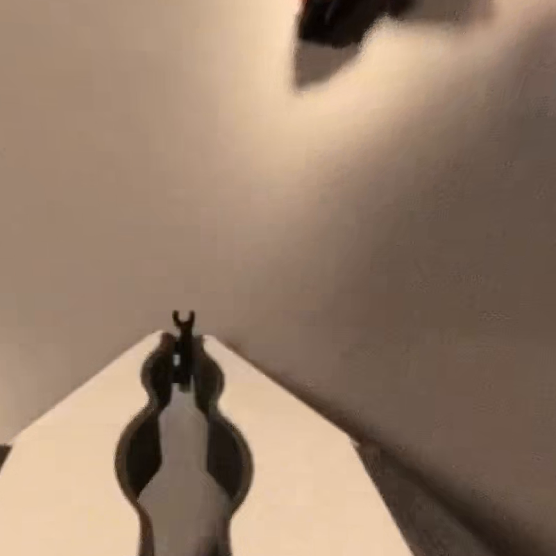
**Question:** Let me know the depth of the surface at (448,448). I need it in cm. Leave out the unit.
**Answer:** 16

**Question:** If you measured from the camera, would the surface at (407,359) or the surface at (284,450) be closer?
**Answer:** surface at (284,450)

**Question:** Depth estimate for the surface at (212,414), please. I need it in cm. Leave out the unit.
**Answer:** 12

**Question:** Which of these two is further from the camera: the surface at (375,355), the surface at (277,513)?
**Answer:** surface at (375,355)

**Question:** Distance of the surface at (359,150) from the lens? I need it in cm. Leave out the unit.
**Answer:** 20

**Question:** what is distance between the surface at (407,359) and the surface at (375,355)
I need it in cm. Leave out the unit.
**Answer:** 1

